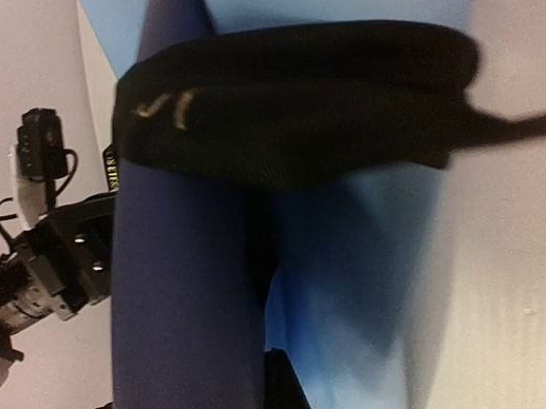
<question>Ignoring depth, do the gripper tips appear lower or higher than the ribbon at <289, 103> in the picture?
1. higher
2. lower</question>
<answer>2</answer>
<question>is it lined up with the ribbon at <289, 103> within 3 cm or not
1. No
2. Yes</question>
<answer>1</answer>
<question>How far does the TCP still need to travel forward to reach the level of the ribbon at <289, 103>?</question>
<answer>2.8 cm.</answer>
